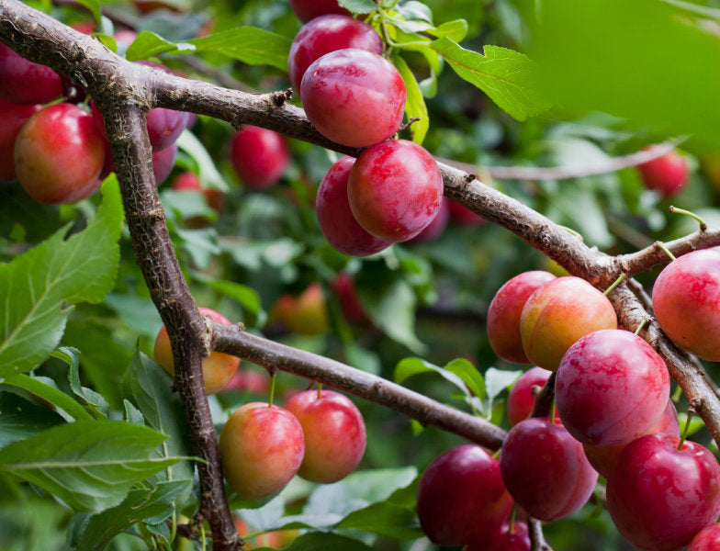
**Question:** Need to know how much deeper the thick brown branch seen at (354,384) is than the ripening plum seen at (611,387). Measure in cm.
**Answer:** I'd say 7.1cm.

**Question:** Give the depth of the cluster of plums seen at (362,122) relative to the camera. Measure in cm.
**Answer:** That's 32.7cm.

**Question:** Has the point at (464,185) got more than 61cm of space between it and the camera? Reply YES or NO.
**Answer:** NO

